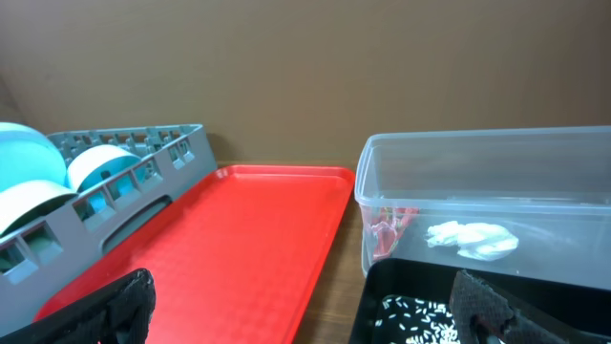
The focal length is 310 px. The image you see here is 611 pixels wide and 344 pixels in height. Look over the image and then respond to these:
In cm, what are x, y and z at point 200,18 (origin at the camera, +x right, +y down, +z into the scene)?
(-19.0, -28.5, 57.7)

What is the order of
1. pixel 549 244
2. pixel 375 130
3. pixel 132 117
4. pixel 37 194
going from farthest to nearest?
pixel 132 117 → pixel 375 130 → pixel 37 194 → pixel 549 244

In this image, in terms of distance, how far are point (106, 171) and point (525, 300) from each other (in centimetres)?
52.8

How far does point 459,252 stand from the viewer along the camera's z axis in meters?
0.331

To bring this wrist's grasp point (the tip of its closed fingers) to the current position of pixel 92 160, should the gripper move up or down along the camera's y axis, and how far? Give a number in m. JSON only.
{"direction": "up", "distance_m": 0.051}

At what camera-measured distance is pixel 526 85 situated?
18.74 inches

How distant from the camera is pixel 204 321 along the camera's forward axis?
31.6 cm

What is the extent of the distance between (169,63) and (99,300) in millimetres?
662

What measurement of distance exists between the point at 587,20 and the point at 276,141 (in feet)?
1.710

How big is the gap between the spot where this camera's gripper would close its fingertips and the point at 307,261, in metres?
0.290

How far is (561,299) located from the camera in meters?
0.252

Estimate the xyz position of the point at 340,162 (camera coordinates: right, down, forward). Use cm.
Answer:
(7.5, -1.6, 62.1)

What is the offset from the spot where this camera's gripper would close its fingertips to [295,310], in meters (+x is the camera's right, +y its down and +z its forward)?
(-0.007, 0.106, 0.219)

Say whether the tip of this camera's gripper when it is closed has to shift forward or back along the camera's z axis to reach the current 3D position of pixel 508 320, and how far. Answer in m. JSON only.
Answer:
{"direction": "back", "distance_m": 0.025}

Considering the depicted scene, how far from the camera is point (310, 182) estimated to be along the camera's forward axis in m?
0.556

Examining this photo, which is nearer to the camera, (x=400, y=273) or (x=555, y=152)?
(x=400, y=273)

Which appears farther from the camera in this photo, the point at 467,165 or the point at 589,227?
the point at 467,165

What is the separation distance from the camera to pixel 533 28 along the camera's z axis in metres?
0.442

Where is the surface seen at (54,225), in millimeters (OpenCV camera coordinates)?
(-298, 66, 368)

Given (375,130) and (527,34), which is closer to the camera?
(527,34)

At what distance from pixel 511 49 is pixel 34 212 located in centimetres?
67.2

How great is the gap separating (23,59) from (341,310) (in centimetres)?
94.0

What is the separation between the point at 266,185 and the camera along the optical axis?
22.44 inches

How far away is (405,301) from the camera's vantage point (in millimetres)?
302

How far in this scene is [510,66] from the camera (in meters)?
0.471

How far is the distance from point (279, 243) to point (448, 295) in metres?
0.211

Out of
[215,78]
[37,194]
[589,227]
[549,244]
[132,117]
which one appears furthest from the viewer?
[132,117]
